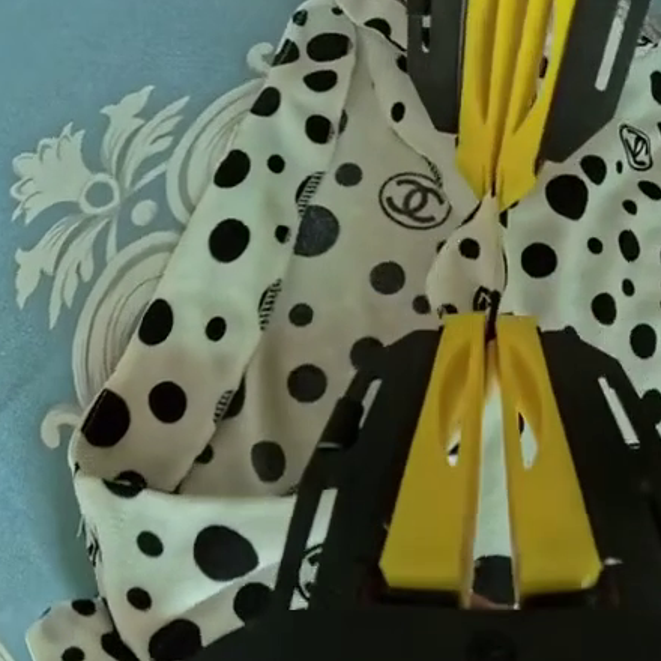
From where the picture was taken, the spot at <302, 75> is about twenty-nine centimetres away.
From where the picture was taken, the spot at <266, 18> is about thirty-one centimetres away.
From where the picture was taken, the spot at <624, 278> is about twenty-seven centimetres away.
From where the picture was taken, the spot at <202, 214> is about twenty-seven centimetres away.
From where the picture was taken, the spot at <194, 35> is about thirty-one centimetres away.
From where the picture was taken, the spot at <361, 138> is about twenty-nine centimetres away.
